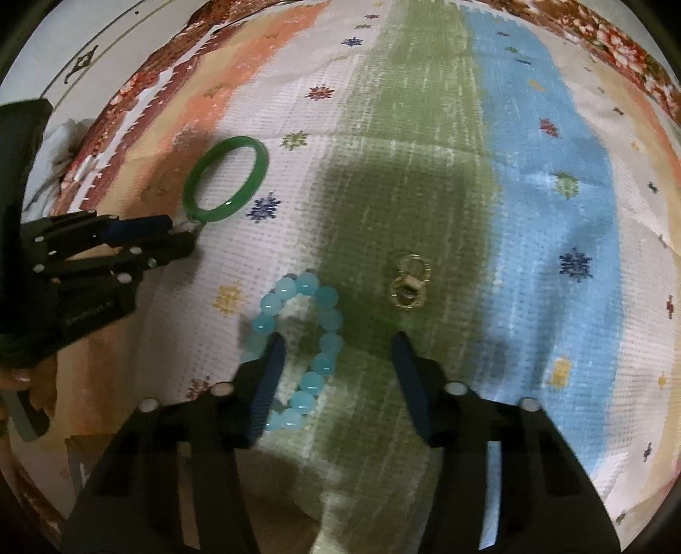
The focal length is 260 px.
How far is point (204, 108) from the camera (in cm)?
20.7
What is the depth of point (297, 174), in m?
0.155
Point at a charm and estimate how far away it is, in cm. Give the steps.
Pixel: (407, 289)
Edge pixels: (405, 308), (414, 254)
Apparent size = sqrt((414 - 405)**2 + (308 - 254)**2) = 55 px
Physical size ~ 2.7 cm
Depth = focal length * physical size / apparent size = 260 * 2.7 / 55 = 12.8 cm
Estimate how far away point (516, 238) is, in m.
0.117
